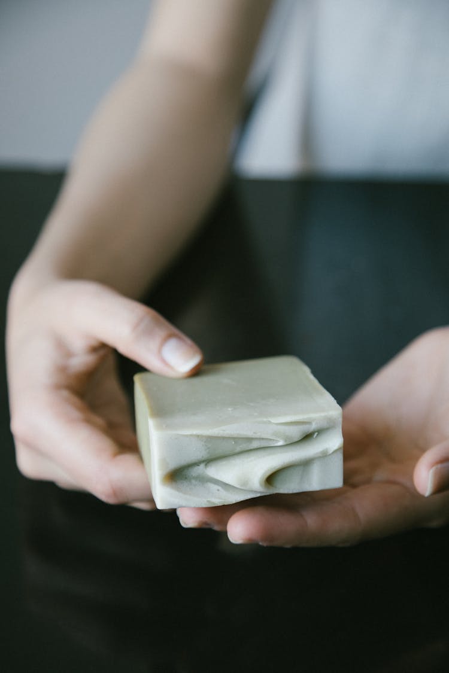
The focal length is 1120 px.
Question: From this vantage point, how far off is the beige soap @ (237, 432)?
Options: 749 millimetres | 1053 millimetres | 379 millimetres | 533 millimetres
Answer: 379 millimetres

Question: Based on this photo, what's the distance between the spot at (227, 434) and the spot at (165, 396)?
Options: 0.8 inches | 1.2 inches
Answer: 1.2 inches

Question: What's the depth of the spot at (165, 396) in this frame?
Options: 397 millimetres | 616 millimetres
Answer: 397 millimetres

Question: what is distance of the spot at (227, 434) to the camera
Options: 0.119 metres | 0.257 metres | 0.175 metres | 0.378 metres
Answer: 0.378 metres

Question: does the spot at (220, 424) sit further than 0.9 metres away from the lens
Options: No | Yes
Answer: No

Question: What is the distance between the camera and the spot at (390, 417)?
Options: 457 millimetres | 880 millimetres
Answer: 457 millimetres

